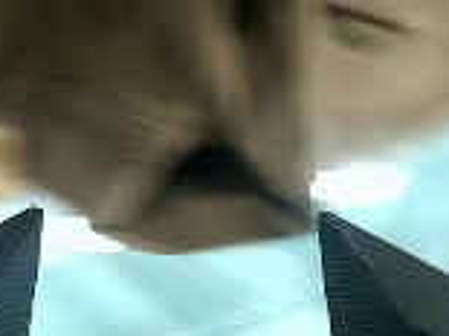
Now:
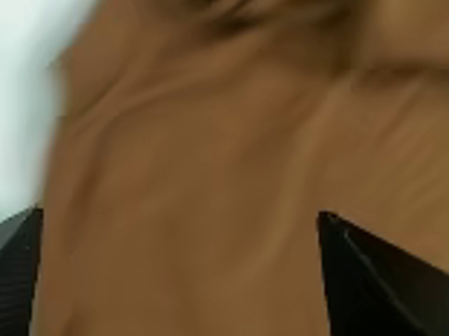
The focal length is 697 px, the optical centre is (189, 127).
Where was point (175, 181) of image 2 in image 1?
out of view
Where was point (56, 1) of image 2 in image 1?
out of view
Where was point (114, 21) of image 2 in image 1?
out of view
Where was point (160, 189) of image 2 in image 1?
out of view
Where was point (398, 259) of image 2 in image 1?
on the gripper
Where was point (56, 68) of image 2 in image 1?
out of view
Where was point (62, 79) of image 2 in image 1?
out of view
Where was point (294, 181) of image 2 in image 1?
out of view
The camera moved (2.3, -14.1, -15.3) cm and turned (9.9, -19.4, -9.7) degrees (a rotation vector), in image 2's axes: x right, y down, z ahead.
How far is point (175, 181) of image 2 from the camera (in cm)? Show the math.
Same point in image 1: out of view, so can't triangulate
Depth by eye ~ 33.5 cm
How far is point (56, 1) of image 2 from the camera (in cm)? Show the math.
Same point in image 1: out of view, so can't triangulate
Depth by eye ~ 28.1 cm
